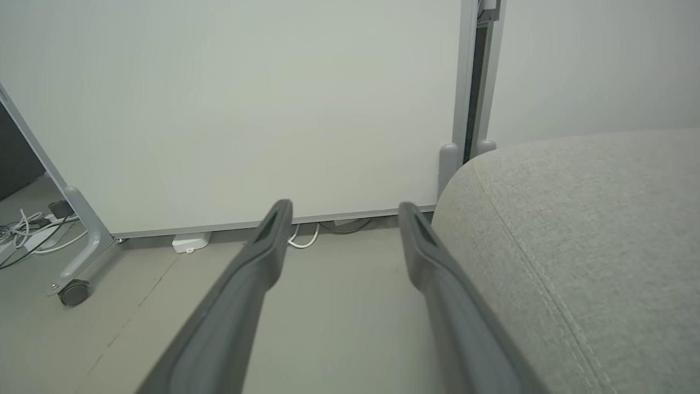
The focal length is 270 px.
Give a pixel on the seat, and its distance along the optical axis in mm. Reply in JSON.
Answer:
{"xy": [574, 245], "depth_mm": 177}

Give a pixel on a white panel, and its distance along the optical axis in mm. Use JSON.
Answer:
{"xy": [245, 109], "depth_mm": 567}

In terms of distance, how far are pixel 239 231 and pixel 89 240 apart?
406 mm

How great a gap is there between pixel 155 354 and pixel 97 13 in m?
0.66

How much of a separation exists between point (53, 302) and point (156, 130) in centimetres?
56.7

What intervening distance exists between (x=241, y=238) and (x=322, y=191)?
32.0 centimetres

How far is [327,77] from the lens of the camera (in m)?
0.53

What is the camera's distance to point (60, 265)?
0.81m

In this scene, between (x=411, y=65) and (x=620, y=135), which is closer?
(x=620, y=135)

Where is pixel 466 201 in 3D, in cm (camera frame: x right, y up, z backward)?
(12.9, -0.5, -29.0)

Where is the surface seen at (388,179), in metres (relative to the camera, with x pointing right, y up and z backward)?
(0.100, 0.040, -0.654)

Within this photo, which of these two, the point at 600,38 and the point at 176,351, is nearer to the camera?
the point at 176,351

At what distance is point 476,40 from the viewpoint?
19.43 inches

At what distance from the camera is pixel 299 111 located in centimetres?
56.7

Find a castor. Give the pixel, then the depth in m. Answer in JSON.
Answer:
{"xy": [73, 293], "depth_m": 0.650}

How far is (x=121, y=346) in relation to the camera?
547 millimetres

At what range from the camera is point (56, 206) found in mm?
1019

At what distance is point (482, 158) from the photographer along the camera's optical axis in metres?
0.33

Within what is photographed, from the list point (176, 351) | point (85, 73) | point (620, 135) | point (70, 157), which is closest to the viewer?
point (176, 351)

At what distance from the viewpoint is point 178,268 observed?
72.8 cm
